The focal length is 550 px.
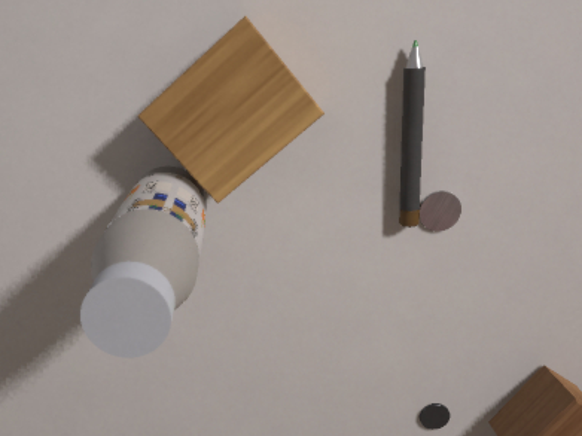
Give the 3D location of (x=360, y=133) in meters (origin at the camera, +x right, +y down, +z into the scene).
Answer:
(0.037, -0.045, 0.299)

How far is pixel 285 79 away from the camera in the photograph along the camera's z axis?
25.7 cm

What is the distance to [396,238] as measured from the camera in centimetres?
32.0

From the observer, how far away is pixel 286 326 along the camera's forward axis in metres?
0.331

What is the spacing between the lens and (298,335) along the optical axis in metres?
0.334

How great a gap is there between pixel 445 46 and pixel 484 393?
0.215m

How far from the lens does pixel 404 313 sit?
336mm

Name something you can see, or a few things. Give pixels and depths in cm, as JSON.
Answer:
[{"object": "pen", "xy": [411, 139], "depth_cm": 29.2}, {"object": "block", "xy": [231, 110], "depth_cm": 25.9}, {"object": "coin", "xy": [439, 210], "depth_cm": 31.5}, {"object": "bottle", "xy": [145, 264], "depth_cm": 18.3}]

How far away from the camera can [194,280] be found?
8.43 inches

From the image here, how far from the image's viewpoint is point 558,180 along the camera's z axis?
319 mm

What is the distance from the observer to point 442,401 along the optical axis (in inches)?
14.14

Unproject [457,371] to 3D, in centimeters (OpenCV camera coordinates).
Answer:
(10.3, 9.6, 35.3)
